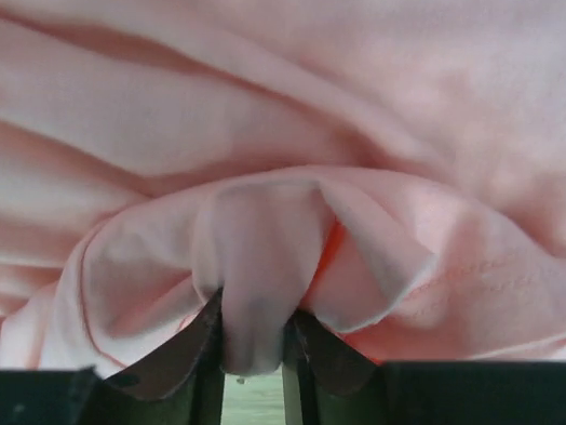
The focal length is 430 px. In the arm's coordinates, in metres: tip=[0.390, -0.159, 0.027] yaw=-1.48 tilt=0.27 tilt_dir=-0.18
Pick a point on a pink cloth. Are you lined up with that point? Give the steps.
Pink cloth: pixel (139, 148)
Spot straight below the gripper: (257, 299)
Gap right in the image ~ -0.034 m
Gap up in the image ~ 0.052 m
Image right, in the arm's axes = (cos(yaw), sin(yaw)) = (cos(-1.48), sin(-1.48)) = (0.091, -0.996)
Image up, in the arm's axes = (-sin(yaw), cos(yaw)) = (0.996, 0.091)
Move = gap right * image right + gap up * image up = -0.034 * (0.091, -0.996) + 0.052 * (0.996, 0.091) = (0.049, 0.039) m
Goal = tip + move = (0.390, -0.159) + (0.049, 0.039) = (0.439, -0.120) m
Length of the move = sqrt(0.049**2 + 0.039**2) = 0.063 m
Lined up (within 0.02 m)? 0.063 >= 0.02, so no
